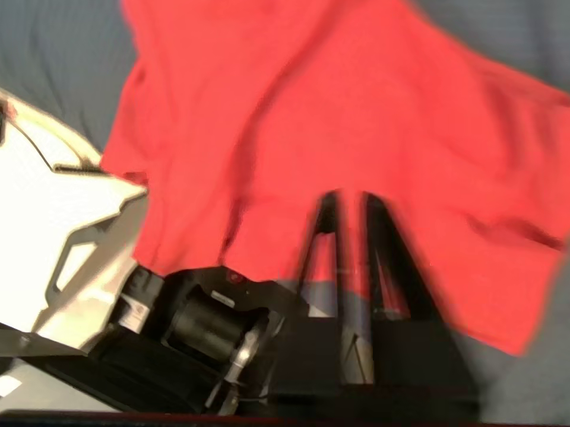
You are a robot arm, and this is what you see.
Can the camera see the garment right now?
yes
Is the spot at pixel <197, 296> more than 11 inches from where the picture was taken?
yes
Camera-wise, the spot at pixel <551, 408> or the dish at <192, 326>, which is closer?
can't see any dish
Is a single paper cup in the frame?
no
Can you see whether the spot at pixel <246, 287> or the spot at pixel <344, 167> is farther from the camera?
the spot at pixel <246, 287>
